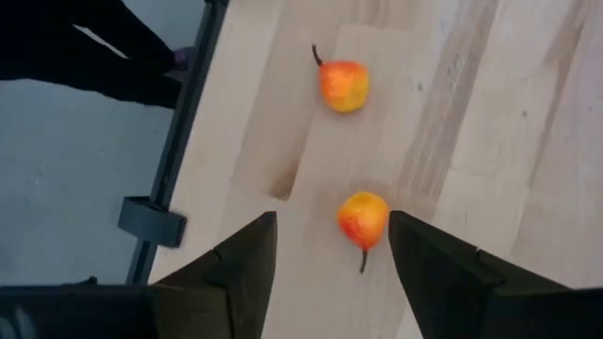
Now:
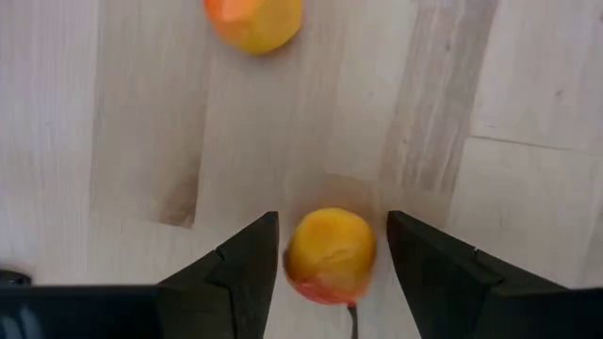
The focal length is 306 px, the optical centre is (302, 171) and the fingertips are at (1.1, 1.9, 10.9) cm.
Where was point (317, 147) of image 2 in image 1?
[364, 163]
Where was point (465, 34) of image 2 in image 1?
[452, 114]
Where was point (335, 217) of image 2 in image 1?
[371, 195]
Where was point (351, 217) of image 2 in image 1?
[378, 198]
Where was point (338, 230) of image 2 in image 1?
[372, 200]
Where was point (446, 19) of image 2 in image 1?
[441, 105]
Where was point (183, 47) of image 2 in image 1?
[301, 104]
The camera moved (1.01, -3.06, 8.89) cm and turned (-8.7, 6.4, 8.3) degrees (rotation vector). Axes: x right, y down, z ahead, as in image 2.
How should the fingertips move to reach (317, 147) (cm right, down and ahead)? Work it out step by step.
In image 1: (364, 163)
Lens distortion: small
With the camera's turn undone = (364, 163) rotated by (8.7, -6.4, -8.3) degrees = (325, 110)
Shift in y = 110 - 147 = -37 px
Pixels from centre = 110 - 171 = -61 px
Depth = (focal length × move down - pixels from centre × move ahead) / shift = (306 × (-3.06) - (-61) × 8.89) / (-37) = (-936.36 - (-542.29)) / (-37) = -394.07 / (-37) = 10.7 cm
Right of the camera = (x - centre x) × depth / focal length = (317 - 302) × 10.7 / 306 = 0.5 cm
Down from the camera = (y - centre y) × depth / focal length = (147 - 171) × 10.7 / 306 = -0.8 cm
From the fingertips = (right, down, depth) - fingertips = (0.5, -0.8, 10.7) - (1.1, 1.9, 10.9) = (-0.6, -2.7, -0.2) cm
Between the fingers? no
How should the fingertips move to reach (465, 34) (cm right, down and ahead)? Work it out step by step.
In image 1: (452, 114)
Lens distortion: small
With the camera's turn undone = (452, 114) rotated by (8.7, -6.4, -8.3) degrees = (404, 49)
Shift in x = 404 - 465 = -61 px
Pixels from centre = 404 - 302 = 102 px
Depth = (focal length × move right - pixels from centre × move ahead) / shift = (306 × 1.01 - 102 × 8.89) / (-61) = (309.06 - 906.78) / (-61) = -597.72 / (-61) = 9.8 cm
Right of the camera = (x - centre x) × depth / focal length = (465 - 302) × 9.8 / 306 = 5.2 cm
Down from the camera = (y - centre y) × depth / focal length = (34 - 171) × 9.8 / 306 = -4.4 cm
From the fingertips = (right, down, depth) - fingertips = (5.2, -4.4, 9.8) - (1.1, 1.9, 10.9) = (4.1, -6.3, -1.1) cm
Between the fingers? no
